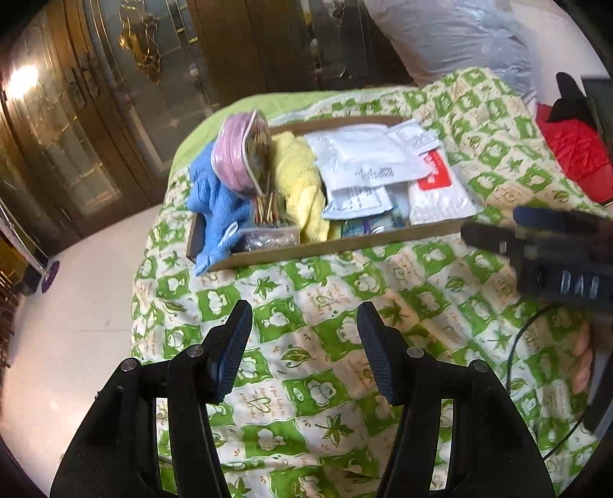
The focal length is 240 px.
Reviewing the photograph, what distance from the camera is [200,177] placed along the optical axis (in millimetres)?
207

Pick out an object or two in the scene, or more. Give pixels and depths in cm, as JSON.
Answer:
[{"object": "pink zip pouch", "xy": [240, 153], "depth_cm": 18.1}, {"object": "yellow towel", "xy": [299, 179], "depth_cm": 21.8}, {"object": "blue cloth", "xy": [218, 202], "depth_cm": 20.6}, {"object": "quilt", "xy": [345, 363], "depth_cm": 17.3}, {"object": "red label", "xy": [436, 176], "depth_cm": 21.3}, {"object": "shallow cardboard tray", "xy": [345, 242], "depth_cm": 21.7}]

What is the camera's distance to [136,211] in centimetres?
120.3

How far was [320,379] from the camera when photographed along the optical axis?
0.166 meters

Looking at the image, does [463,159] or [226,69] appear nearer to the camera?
[463,159]

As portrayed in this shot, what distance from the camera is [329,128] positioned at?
317mm

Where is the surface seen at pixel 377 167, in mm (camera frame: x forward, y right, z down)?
(217, 74, -82)

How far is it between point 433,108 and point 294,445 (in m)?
0.460

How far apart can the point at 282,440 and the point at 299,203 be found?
7.93 inches

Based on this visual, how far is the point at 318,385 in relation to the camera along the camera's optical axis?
0.534 ft

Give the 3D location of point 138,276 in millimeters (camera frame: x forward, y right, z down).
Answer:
(238, -203, 32)

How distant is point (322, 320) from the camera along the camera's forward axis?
0.195m

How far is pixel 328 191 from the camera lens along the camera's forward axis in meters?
0.220

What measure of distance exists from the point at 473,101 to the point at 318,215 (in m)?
0.331

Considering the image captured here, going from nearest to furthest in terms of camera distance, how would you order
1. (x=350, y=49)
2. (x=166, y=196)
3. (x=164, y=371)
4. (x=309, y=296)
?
(x=164, y=371), (x=309, y=296), (x=166, y=196), (x=350, y=49)

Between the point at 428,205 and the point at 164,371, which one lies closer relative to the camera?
the point at 164,371

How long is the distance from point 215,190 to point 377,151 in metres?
0.171

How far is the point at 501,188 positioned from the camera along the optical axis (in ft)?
0.629
